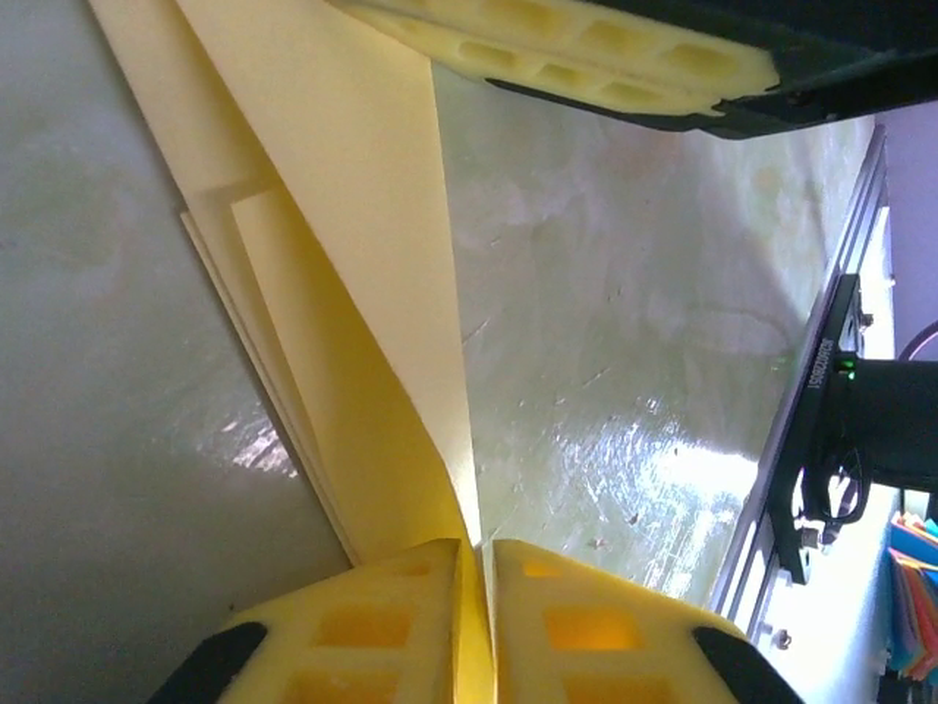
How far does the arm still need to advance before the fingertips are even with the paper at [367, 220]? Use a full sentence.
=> Only counting the approach direction, the paper at [367, 220] is forward of the fingertip plane by 16 millimeters.
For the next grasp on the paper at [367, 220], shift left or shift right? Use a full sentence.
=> Compared with the jaws, the paper at [367, 220] is off to the left.
